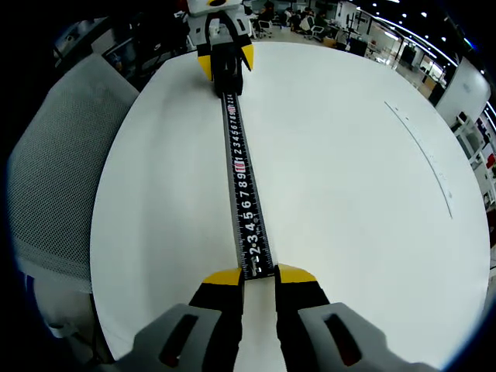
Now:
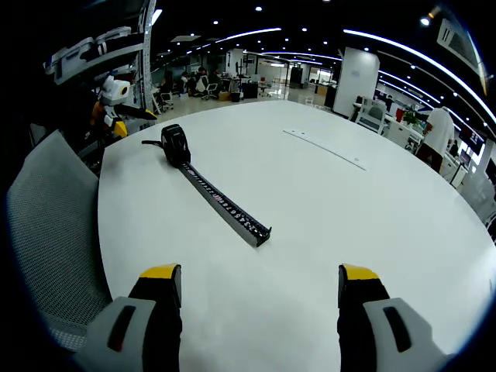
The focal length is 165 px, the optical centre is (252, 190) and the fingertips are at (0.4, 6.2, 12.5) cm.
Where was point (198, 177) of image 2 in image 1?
[237, 119]
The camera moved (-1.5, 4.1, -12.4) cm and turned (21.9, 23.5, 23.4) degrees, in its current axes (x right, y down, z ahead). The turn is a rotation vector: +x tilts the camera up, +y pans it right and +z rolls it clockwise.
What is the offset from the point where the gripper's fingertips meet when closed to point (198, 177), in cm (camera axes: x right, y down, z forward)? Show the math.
Match in image 1: (237, 119)
Lens distortion: small
Corrected for the turn = (237, 119) rotated by (-21.9, -23.5, -23.4) degrees = (150, 207)
Parallax in x = 150 - 198 = -48 px
Pixels from centre = 150 - 252 = -102 px
Depth = (focal length · move right - pixels from centre · move ahead) / parallax = (165 · (-1.5) - (-102) · (-12.4)) / (-48) = (-247.5 - 1264.8) / (-48) = -1512.3 / (-48) = 31.5 cm
Right of the camera ≈ -10.7 cm
Down from the camera ≈ -2.7 cm
Offset = (right, down, depth) - fingertips = (-10.7, -2.7, 31.5) - (0.4, 6.2, 12.5) = (-11.1, -8.9, 19.0) cm
Would the fingertips close on that exact spot? no
